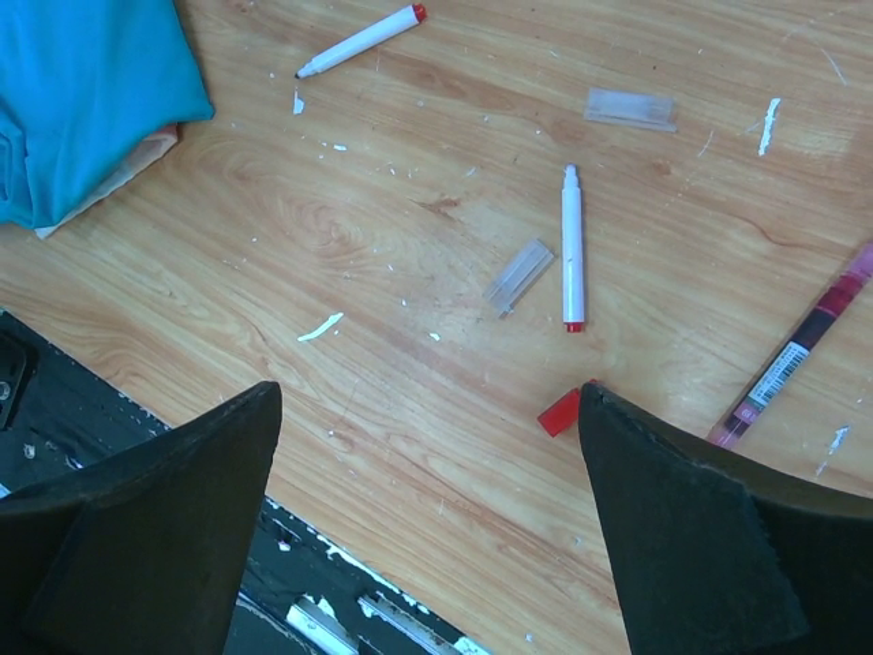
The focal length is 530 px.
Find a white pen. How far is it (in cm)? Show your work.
Location: (570, 197)
Edge pixels: (571, 164), (574, 332)
Apparent size = sqrt((574 - 571)^2 + (332 - 164)^2) = 168 px
True size ≈ 8.3 cm
Distance = focal length * true size / apparent size = 530 * 8.3 / 168 = 26.2 cm
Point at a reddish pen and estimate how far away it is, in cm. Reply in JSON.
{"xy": [847, 287], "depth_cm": 22.3}
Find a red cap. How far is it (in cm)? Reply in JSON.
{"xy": [562, 415], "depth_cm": 25.6}
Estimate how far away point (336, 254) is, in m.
0.312
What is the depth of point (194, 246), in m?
0.346
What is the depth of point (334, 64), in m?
0.309
